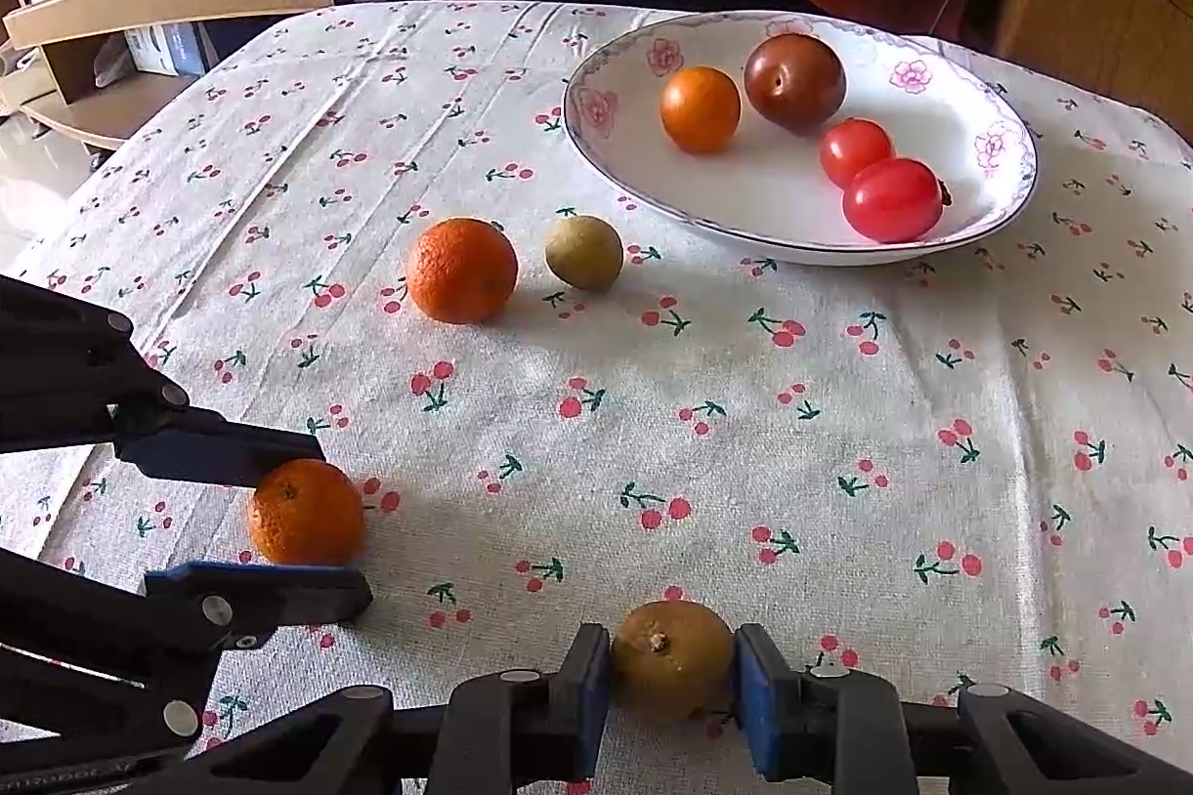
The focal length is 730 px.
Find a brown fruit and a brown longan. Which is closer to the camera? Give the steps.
Brown fruit: at (673, 657), depth ≈ 12.9 cm
Brown longan: at (582, 252), depth ≈ 21.7 cm
Comparison: 12.9 < 21.7
Closer: brown fruit
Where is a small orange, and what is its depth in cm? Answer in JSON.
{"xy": [304, 511], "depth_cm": 15.7}
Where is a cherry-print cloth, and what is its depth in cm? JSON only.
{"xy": [869, 416], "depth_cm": 20.4}
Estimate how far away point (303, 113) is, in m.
0.289
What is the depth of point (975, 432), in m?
0.202
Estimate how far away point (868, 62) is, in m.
0.286
